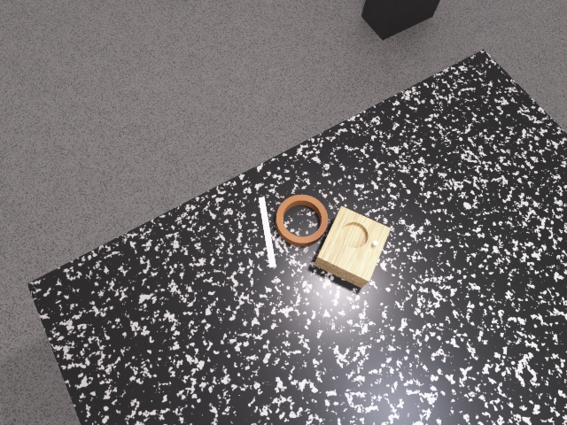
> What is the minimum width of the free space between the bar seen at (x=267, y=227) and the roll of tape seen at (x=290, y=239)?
approx. 1.4 centimetres
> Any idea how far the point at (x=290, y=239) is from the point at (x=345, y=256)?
approx. 11.1 centimetres
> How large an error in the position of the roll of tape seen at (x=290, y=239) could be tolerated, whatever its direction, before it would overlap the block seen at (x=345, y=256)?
approx. 0.8 centimetres
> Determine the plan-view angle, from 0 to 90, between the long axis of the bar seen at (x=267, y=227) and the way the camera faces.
approx. 15 deg
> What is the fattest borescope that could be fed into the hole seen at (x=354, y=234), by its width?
approx. 5.0 centimetres
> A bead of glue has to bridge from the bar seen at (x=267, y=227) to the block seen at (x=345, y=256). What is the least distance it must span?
approx. 7.3 centimetres
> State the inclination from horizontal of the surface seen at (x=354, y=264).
approx. 0 deg
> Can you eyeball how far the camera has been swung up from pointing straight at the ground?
approx. 22 deg
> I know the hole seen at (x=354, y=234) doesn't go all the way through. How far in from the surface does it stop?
approx. 1.3 centimetres
